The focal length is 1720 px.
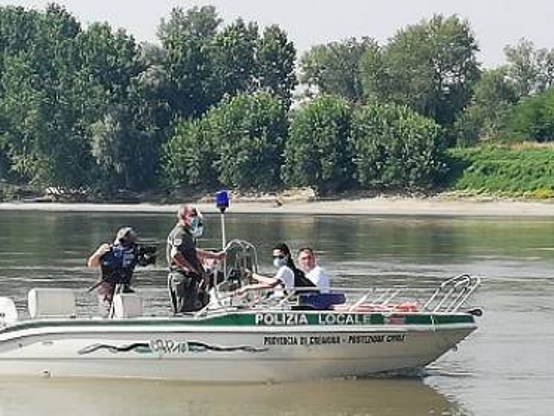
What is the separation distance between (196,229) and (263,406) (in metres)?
2.61

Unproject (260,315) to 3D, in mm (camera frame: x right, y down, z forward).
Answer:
(-195, 1282, 20489)

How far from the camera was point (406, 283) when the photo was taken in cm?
3750

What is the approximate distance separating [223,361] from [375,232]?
4526 cm

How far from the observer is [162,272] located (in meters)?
41.9

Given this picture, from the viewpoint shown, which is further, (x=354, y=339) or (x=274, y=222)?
(x=274, y=222)

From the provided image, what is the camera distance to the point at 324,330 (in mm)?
20667

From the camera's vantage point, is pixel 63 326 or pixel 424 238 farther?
pixel 424 238

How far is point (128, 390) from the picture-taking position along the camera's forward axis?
20.7 meters

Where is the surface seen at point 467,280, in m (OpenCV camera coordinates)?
(2.41, 0.92, 21.94)

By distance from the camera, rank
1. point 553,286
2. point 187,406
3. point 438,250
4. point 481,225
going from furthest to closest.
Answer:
point 481,225 → point 438,250 → point 553,286 → point 187,406

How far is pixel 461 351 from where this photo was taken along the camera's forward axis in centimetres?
2515

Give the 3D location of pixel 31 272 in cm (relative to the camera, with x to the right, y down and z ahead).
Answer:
(-578, 153, 4049)

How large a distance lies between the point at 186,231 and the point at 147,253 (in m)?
1.03

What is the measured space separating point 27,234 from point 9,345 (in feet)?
144

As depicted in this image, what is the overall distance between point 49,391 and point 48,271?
20.5 meters

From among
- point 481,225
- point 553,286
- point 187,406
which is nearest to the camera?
point 187,406

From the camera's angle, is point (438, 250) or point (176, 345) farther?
point (438, 250)

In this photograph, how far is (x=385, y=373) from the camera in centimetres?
2141

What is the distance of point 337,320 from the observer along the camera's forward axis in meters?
20.7

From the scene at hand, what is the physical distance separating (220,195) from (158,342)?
197 centimetres

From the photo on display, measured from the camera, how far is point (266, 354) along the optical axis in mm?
20727

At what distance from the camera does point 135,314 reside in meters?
21.2
